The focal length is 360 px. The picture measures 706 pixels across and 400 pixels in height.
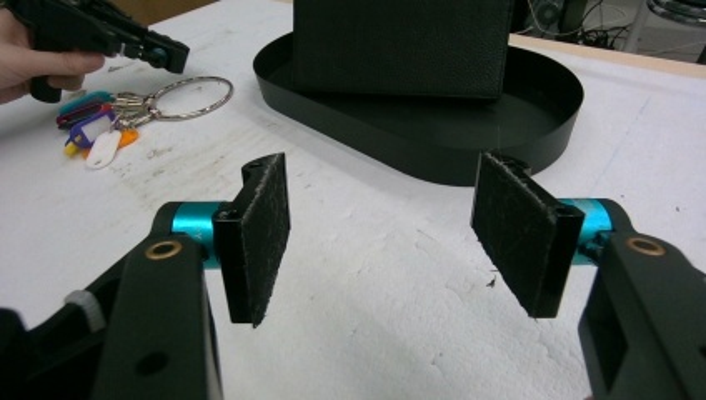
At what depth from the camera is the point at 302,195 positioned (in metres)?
0.242

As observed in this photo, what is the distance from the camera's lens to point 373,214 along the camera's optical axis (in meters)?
0.223

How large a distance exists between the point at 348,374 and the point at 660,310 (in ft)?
0.410

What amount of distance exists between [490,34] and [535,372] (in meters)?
0.238

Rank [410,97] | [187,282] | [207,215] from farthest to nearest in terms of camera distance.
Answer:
[410,97] → [207,215] → [187,282]

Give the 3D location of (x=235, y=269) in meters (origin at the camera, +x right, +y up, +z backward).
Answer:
(-0.026, -0.015, -0.079)

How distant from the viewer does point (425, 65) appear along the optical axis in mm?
295

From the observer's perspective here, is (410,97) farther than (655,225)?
Yes

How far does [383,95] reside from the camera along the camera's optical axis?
1.074 ft

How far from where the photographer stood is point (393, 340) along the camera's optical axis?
0.537 feet

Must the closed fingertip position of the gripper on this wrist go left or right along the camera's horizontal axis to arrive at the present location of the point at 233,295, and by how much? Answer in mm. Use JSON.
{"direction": "left", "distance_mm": 35}

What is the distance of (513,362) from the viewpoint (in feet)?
0.494

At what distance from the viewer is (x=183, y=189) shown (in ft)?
0.864

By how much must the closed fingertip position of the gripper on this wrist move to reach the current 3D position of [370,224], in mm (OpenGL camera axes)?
(2, -8, -104)

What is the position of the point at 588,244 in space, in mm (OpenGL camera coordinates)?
(53, -10, -81)

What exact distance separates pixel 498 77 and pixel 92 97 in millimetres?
374

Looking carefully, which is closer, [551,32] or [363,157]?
[363,157]

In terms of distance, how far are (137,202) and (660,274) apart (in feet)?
0.937

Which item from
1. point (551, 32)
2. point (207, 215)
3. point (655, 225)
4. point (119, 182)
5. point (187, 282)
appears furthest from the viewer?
point (551, 32)

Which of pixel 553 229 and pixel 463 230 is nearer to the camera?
pixel 553 229

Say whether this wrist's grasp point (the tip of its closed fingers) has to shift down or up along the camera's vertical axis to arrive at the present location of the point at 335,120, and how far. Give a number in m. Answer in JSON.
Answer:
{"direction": "up", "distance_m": 0.065}

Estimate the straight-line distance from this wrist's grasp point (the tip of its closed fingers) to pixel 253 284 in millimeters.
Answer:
45

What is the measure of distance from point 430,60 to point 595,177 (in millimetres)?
149

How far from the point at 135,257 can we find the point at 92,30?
345 millimetres

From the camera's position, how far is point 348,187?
24.3cm

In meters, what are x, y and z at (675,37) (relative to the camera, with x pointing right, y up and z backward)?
(1.501, 0.754, -1.679)

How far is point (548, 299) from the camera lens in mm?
81
